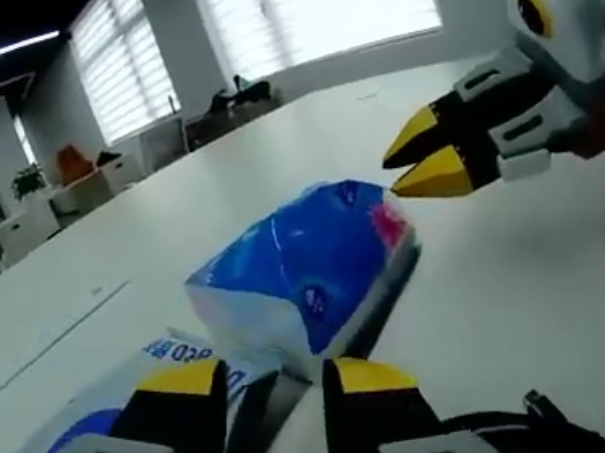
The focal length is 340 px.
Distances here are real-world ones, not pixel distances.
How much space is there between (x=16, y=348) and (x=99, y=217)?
51.4 cm

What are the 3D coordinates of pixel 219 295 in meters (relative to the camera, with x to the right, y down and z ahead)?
(-0.049, 0.041, 0.197)

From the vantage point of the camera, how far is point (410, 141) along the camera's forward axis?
0.696 ft

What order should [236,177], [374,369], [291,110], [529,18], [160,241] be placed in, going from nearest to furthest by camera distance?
[374,369] → [529,18] → [160,241] → [236,177] → [291,110]

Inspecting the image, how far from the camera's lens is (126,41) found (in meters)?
3.04

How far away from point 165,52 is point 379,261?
11.324 feet

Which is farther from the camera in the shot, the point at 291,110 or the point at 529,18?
the point at 291,110

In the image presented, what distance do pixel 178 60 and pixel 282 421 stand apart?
3.38 meters

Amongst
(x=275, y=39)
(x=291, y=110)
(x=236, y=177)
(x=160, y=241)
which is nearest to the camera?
(x=160, y=241)

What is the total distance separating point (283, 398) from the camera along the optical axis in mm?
168

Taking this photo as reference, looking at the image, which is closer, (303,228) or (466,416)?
(466,416)

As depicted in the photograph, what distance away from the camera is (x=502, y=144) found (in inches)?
6.46

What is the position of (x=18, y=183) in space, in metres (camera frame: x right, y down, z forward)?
(-2.947, -0.387, 2.643)

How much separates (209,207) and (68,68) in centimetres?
497.7

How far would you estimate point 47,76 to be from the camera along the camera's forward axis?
3974 mm

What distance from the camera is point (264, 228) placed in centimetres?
19.5

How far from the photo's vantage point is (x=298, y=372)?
17.4cm

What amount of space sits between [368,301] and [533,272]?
109mm

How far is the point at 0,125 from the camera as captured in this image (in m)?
3.53

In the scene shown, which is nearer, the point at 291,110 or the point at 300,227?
the point at 300,227

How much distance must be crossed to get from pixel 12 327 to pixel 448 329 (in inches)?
20.20

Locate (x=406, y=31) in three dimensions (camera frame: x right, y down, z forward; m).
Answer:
(0.705, -1.256, 1.906)

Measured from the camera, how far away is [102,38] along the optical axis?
318.5 centimetres
